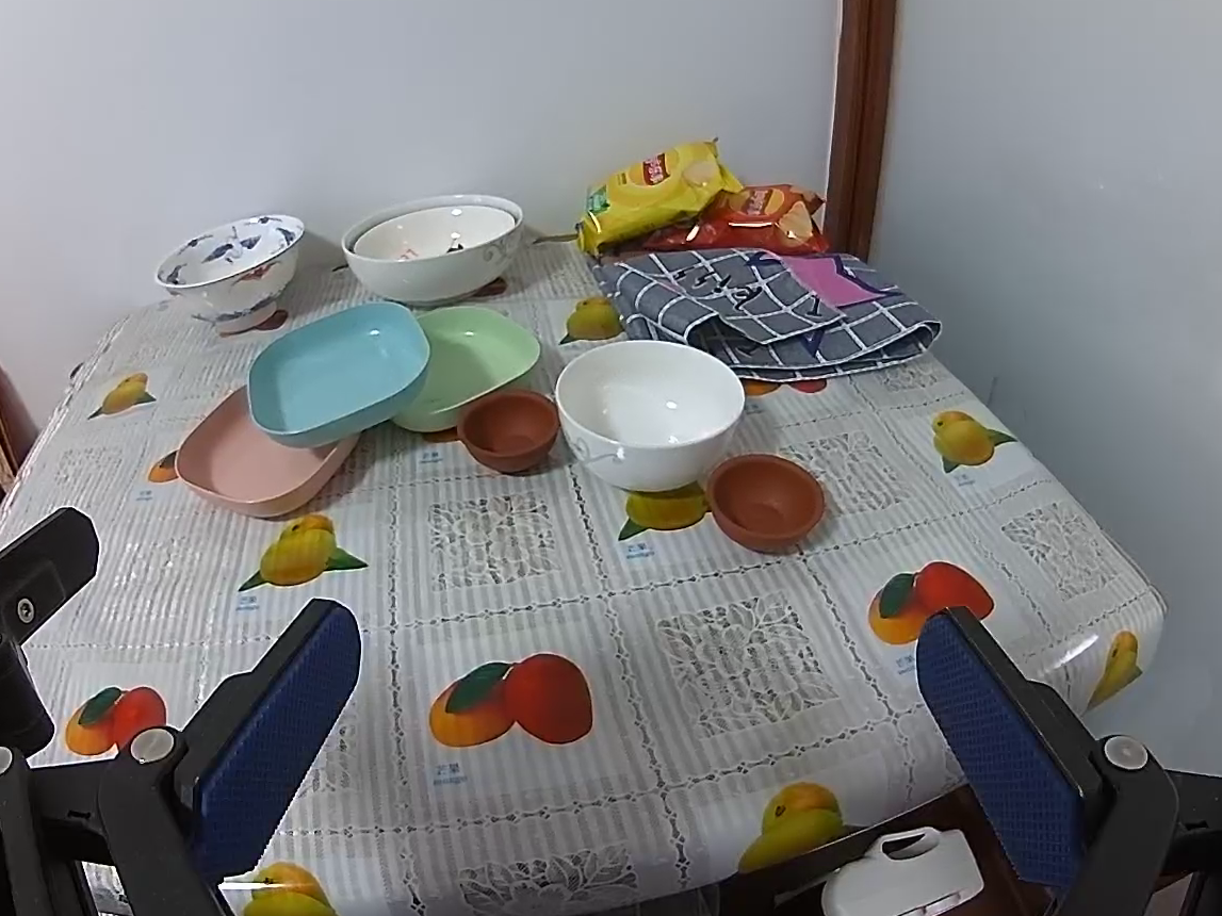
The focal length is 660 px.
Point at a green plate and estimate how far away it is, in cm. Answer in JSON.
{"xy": [481, 350], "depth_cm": 56.5}
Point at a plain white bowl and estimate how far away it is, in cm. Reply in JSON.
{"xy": [653, 412], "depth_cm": 46.7}
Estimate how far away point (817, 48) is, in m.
0.733
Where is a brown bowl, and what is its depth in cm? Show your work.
Pixel: (765, 500)
Edges: (709, 502), (825, 502)
Size in the image = 825 − 709 = 116 px
True size ≈ 7.1 cm
Distance from the camera = focal length × true size / size in the image = 660 × 7.1 / 116 = 40.4 cm
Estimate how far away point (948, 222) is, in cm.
68.4
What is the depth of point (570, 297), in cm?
65.1
